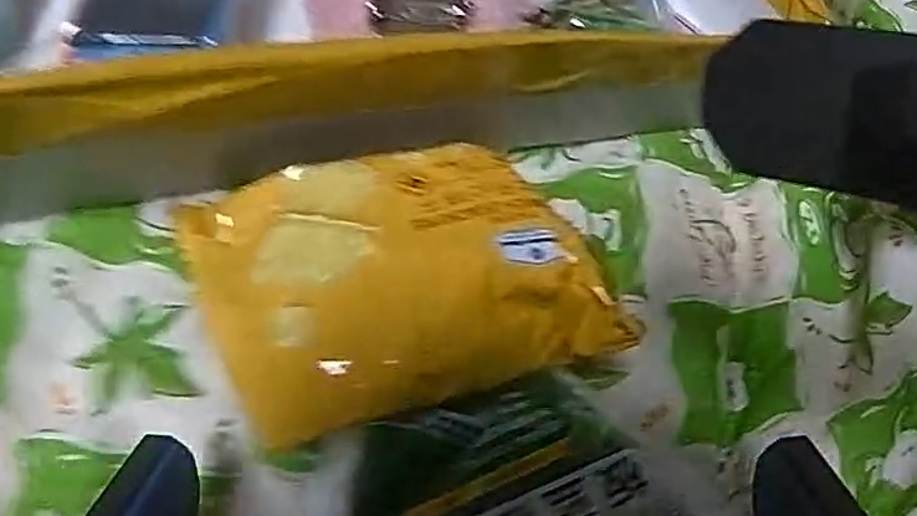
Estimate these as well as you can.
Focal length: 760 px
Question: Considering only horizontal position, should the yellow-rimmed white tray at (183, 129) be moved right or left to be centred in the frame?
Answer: Right

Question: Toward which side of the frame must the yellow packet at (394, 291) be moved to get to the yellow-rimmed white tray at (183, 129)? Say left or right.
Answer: Left

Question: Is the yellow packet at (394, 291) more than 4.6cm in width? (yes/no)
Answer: Yes

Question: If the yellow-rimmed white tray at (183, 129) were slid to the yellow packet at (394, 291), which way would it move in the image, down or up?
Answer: Down

